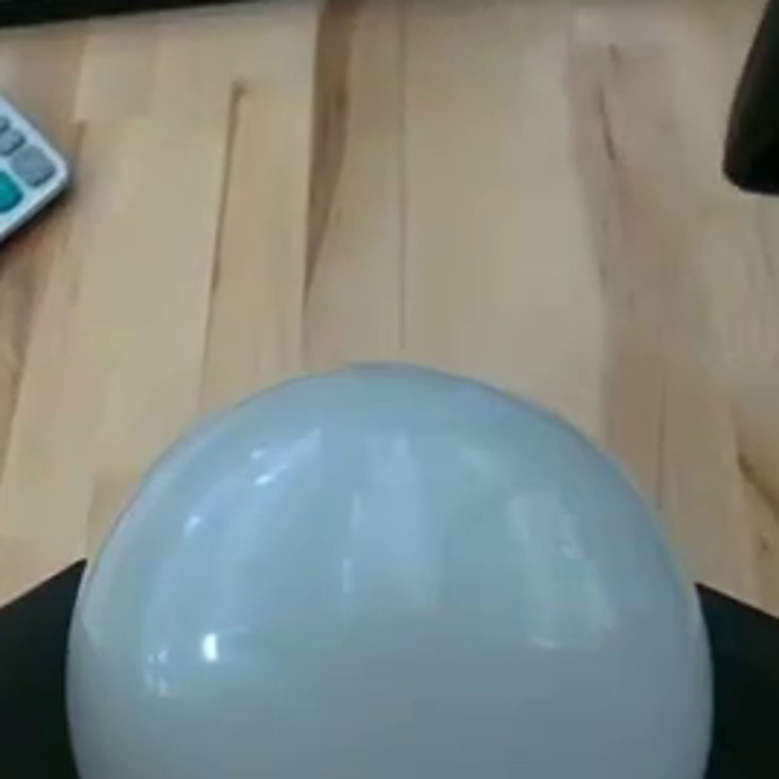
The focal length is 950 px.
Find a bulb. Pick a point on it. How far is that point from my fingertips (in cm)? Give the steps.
Where the fingertips would meet: pixel (369, 602), depth ≈ 11.0 cm
Bulb: pixel (393, 672), depth ≈ 7.7 cm
Ahead = object depth - fingertip depth = 7.7 - 11.0 = -3.3 cm
Right of the fingertips ≈ -0.1 cm
Down from the fingertips ≈ 0.0 cm
Distance = √(ahead² + right² + down²) = √((-3.3)² + (-0.1)² + 0.0²) = 3.3 cm
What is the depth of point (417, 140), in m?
0.49
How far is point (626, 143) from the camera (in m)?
0.46
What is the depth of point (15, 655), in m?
0.08
